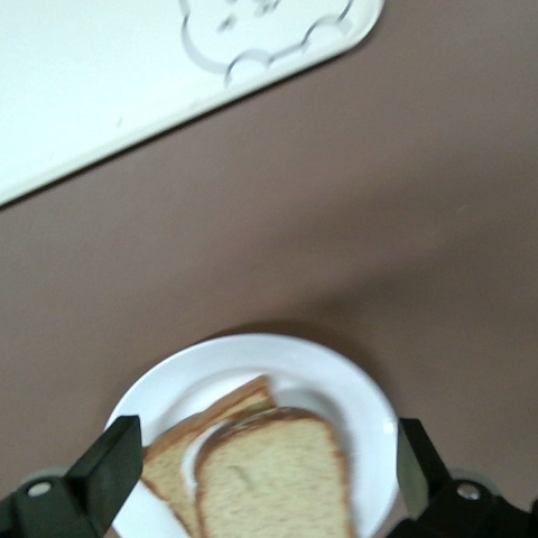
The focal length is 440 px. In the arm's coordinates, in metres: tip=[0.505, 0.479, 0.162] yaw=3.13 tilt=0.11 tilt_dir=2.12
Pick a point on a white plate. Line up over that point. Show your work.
White plate: at (327, 368)
Going straight down, the gripper lands at: (272, 303)
Offset right in the image ≈ 0.038 m
Offset up in the image ≈ -0.043 m
Image right, in the arm's axes = (cos(yaw), sin(yaw)) = (cos(3.13), sin(3.13)) = (-1.000, 0.012)
Image up, in the arm's axes = (-sin(yaw), cos(yaw)) = (-0.012, -1.000)
Move = offset right × image right + offset up × image up = 0.038 × (-1.000, 0.012) + (-0.043) × (-0.012, -1.000) = (-0.037, 0.043) m
Target = tip + move = (0.505, 0.479) + (-0.037, 0.043) = (0.468, 0.522) m
Length of the move = √((-0.037)² + 0.043²) = 0.057 m
Lined up before moving (within 0.02 m)? 0.057 ≥ 0.02, so no
